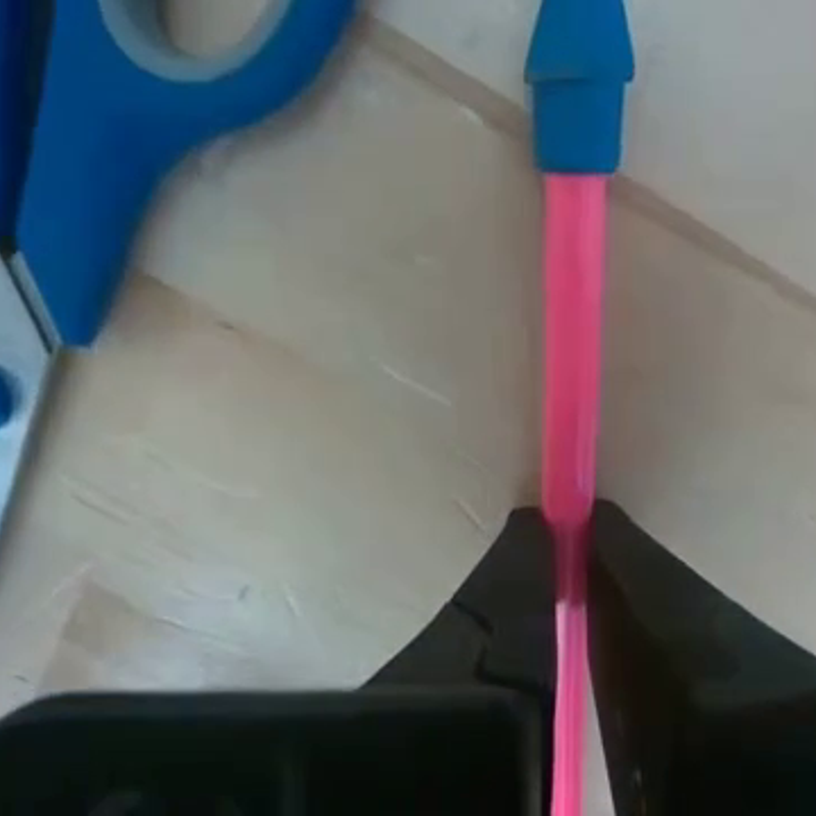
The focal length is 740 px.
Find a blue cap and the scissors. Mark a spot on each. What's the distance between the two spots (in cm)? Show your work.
Blue cap: at (581, 55), depth: about 8.0 cm
Scissors: at (51, 103), depth: about 7.8 cm
Offset in the image plane: about 5.7 cm
Depth offset = 8.0 - 7.8 = 0.2 cm
Straight-line distance = sqrt(offset in the image plane^2 + depth offset^2) = sqrt(5.7^2 + 0.2^2) = 5.7 cm
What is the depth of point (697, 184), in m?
0.08
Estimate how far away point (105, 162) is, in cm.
8.1
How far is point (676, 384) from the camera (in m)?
0.09
